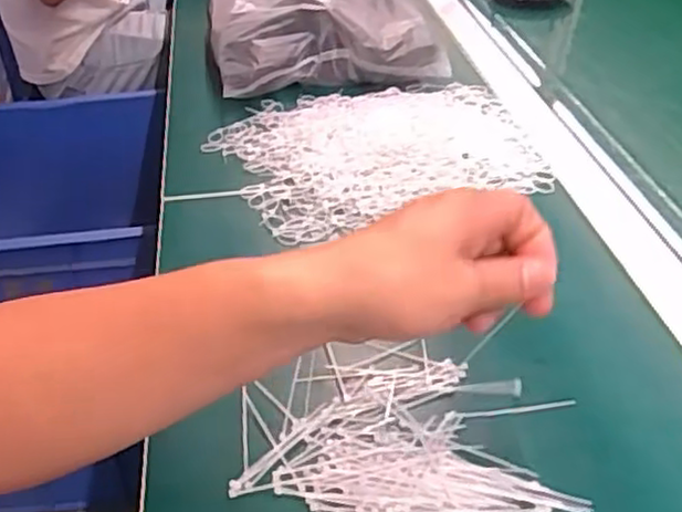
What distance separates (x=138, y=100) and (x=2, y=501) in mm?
700

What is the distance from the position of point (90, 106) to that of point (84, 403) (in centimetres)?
95.0

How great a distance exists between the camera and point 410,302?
363mm

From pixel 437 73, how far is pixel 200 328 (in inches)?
21.47

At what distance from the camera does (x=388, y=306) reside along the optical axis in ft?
1.192

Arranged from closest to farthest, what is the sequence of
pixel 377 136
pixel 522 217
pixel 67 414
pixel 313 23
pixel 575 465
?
pixel 67 414
pixel 522 217
pixel 575 465
pixel 377 136
pixel 313 23

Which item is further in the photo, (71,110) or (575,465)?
(71,110)

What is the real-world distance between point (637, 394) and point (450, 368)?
0.364 ft

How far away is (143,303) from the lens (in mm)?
369

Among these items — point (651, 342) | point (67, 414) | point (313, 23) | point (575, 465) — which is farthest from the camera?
point (313, 23)

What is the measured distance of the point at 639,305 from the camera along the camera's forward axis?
58.1 centimetres

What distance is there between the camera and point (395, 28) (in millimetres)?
829

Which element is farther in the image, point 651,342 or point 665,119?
point 665,119

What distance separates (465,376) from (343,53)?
0.442 m

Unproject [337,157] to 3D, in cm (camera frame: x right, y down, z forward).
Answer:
(-0.5, -9.0, 69.6)

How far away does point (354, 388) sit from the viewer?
1.609 ft

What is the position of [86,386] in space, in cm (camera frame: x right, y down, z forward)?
(-12.6, 6.5, 36.1)

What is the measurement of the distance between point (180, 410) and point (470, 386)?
0.194 meters

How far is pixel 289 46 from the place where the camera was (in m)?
0.803

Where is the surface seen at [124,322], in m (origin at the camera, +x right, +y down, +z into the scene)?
(-0.108, 0.033, 0.365)

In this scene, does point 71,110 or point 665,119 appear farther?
point 71,110

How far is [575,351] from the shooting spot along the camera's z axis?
1.732 feet

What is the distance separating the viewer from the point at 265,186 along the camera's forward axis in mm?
678
